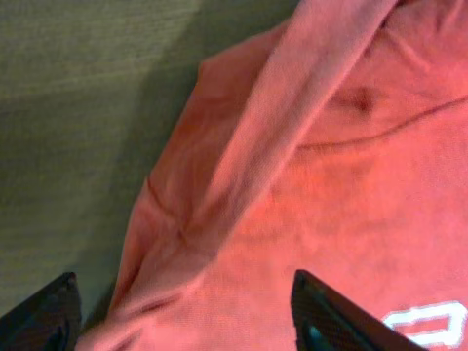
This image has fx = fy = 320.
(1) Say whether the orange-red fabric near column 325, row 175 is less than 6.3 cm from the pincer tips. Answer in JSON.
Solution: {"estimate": false}
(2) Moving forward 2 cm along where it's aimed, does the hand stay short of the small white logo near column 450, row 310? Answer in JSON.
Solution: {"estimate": true}
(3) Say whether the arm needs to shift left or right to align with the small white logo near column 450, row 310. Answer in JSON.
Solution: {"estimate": "right"}
